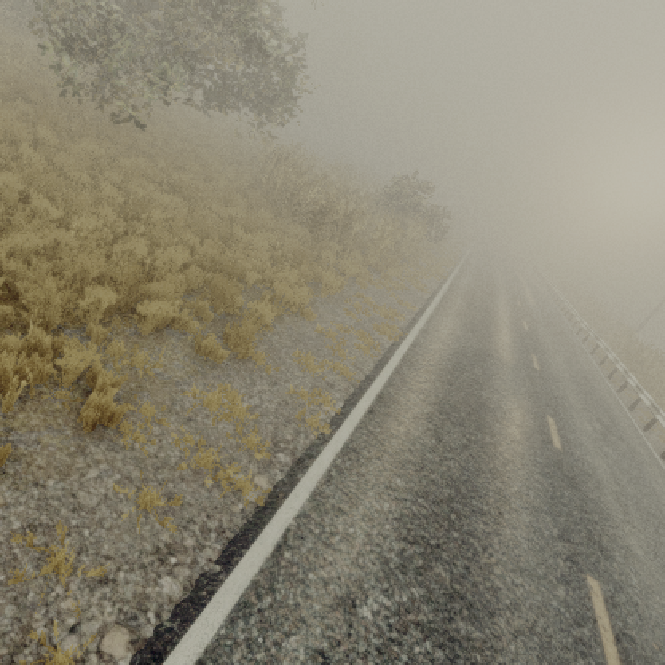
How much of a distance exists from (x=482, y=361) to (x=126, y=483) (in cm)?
1121

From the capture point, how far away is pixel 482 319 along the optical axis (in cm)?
1938

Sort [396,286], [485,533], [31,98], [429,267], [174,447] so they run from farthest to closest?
[429,267], [396,286], [31,98], [485,533], [174,447]

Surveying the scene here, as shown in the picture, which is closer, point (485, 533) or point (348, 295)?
point (485, 533)

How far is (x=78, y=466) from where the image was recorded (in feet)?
15.1

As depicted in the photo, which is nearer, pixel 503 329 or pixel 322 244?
pixel 322 244

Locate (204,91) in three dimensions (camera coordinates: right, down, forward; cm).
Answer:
(-474, -896, 1759)

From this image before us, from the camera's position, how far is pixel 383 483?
6.81m

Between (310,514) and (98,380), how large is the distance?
8.61ft

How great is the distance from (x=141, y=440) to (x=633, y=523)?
8994 mm

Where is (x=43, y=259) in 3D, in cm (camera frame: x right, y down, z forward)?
(-435, -111, 716)

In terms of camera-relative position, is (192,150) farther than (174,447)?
Yes

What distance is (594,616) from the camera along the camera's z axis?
22.5 ft

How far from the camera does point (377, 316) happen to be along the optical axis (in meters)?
13.6

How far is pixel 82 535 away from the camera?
4.12 m

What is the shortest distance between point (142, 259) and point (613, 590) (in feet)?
27.8

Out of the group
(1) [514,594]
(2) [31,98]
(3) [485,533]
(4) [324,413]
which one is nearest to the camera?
(1) [514,594]

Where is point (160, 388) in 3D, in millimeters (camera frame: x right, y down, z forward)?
(-2129, 660, 6177)

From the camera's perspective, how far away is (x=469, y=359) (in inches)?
545

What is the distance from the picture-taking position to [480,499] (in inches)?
305

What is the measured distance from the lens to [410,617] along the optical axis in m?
5.16

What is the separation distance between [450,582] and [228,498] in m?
2.50
